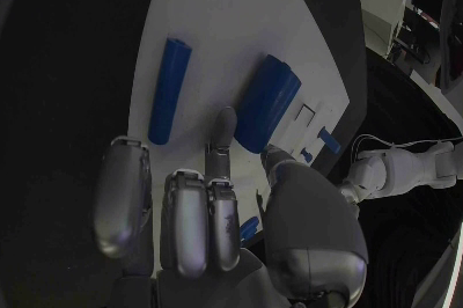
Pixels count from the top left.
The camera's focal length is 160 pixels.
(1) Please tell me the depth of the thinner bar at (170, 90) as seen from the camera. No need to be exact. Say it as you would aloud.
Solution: Seventy-three millimetres.
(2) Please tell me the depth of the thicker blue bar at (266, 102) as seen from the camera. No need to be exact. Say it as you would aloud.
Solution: One hundred seven millimetres.
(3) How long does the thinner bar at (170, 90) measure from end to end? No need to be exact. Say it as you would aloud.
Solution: Forty-nine millimetres.
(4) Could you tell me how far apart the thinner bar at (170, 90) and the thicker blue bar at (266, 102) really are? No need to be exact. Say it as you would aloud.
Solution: Sixty-five millimetres.
